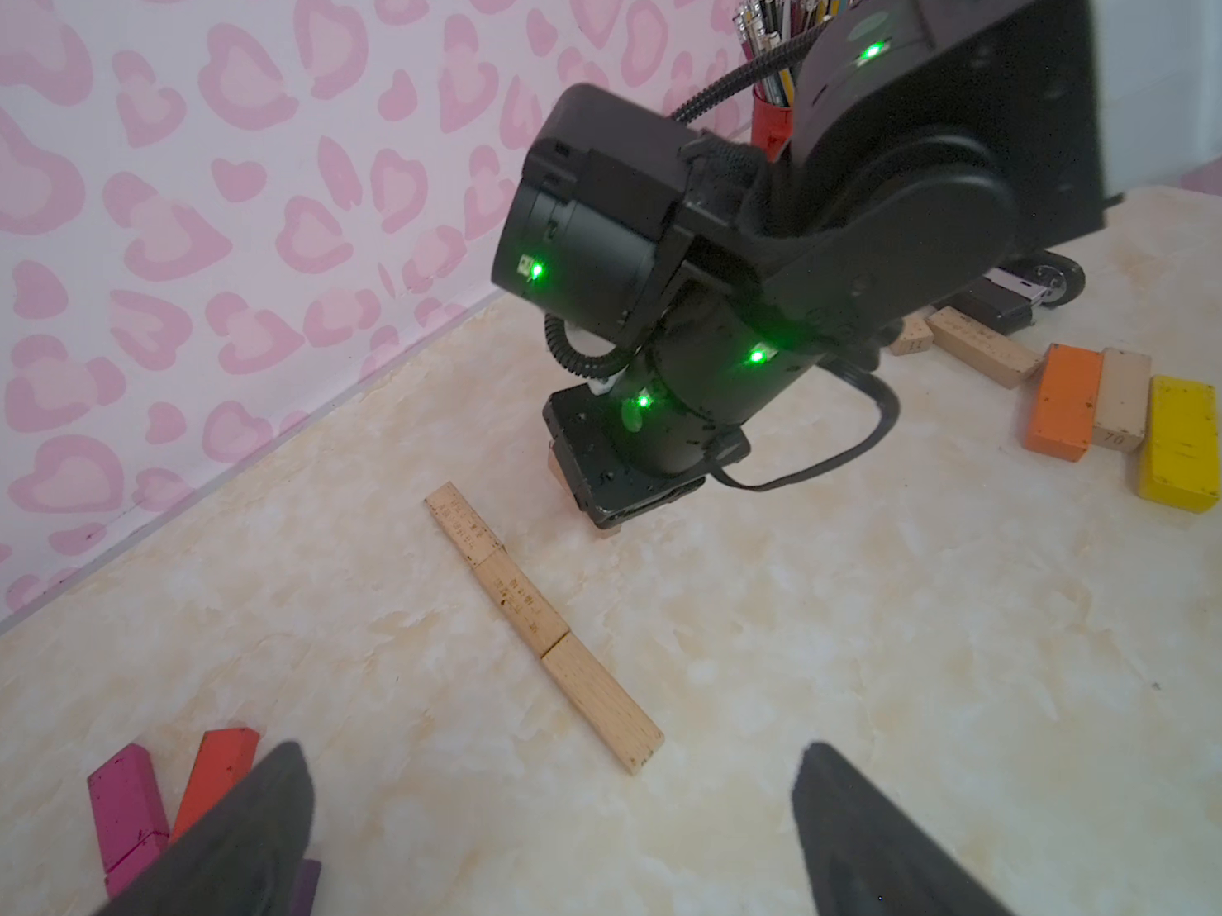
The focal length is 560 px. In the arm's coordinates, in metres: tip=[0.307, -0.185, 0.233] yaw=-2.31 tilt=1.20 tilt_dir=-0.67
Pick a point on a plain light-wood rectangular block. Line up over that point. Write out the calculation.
Plain light-wood rectangular block: pixel (587, 683)
Where the gripper would land: (642, 903)
Error right in the picture ≈ -0.020 m
Error up in the picture ≈ 0.093 m
Picture right, in the arm's axes = (cos(yaw), sin(yaw)) = (cos(-2.31), sin(-2.31)) = (-0.674, -0.739)
Picture up, in the arm's axes = (-sin(yaw), cos(yaw)) = (0.739, -0.674)
Move = error right × picture right + error up × picture up = -0.020 × (-0.674, -0.739) + 0.093 × (0.739, -0.674) = (0.082, -0.048) m
New position = tip + move = (0.307, -0.185) + (0.082, -0.048) = (0.389, -0.233) m
Distance to move = √(0.082² + (-0.048)²) = 0.095 m
Lined up before the move (within 0.02 m)? 0.095 ≥ 0.02, so no
